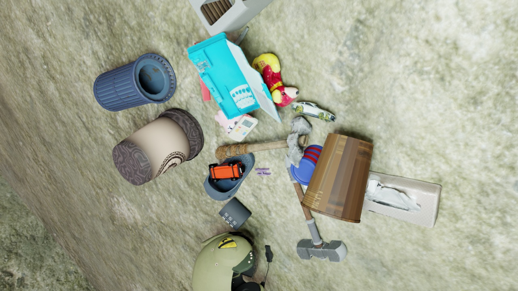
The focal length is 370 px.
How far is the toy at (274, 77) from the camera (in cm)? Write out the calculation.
Edges: (259, 55), (290, 103)
True size ≈ 13.4 cm
Size in the image = √((290 − 259)² + (103 − 55)²) = 57 px
Depth = focal length × true size ÷ size in the image = 370 × 13.4 ÷ 57 = 87.0 cm
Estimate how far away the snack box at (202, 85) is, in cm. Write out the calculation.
Edges: (195, 42), (207, 101)
True size ≈ 15.6 cm
Size in the image = √((207 − 195)² + (101 − 42)²) = 60 px
Depth = focal length × true size ÷ size in the image = 370 × 15.6 ÷ 60 = 96.2 cm
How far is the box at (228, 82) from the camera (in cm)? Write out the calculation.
Edges: (223, 32), (279, 122)
True size ≈ 24.4 cm
Size in the image = √((279 − 223)² + (122 − 32)²) = 106 px
Depth = focal length × true size ÷ size in the image = 370 × 24.4 ÷ 106 = 85.2 cm
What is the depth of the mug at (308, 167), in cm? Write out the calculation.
Edges: (317, 144), (302, 184)
True size ≈ 10.6 cm
Size in the image = √((317 − 302)² + (184 − 144)²) = 43 px
Depth = focal length × true size ÷ size in the image = 370 × 10.6 ÷ 43 = 91.2 cm
